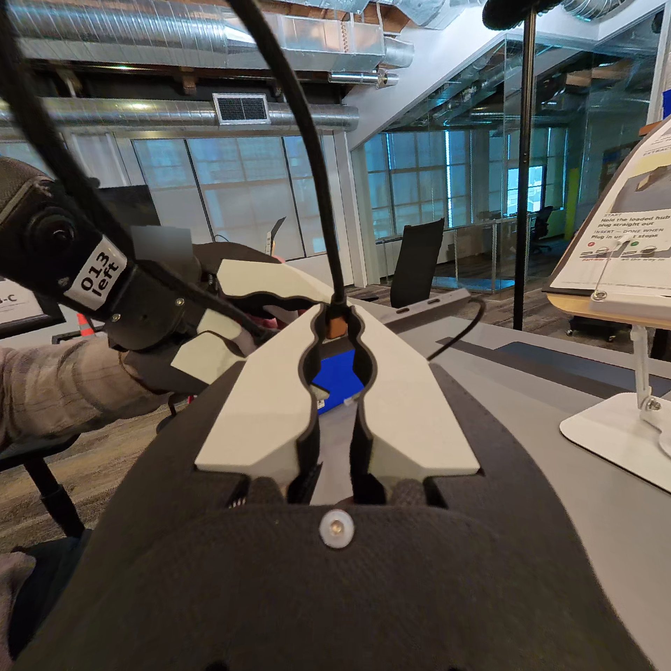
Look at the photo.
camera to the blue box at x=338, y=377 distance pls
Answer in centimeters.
49 cm
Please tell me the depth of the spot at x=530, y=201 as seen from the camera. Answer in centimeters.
452 cm
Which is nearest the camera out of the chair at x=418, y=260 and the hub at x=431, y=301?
the hub
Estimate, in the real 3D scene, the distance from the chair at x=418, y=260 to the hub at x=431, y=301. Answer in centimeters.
128 cm
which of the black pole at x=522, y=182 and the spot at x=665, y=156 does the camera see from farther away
the black pole at x=522, y=182
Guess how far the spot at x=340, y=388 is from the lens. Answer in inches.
20 in
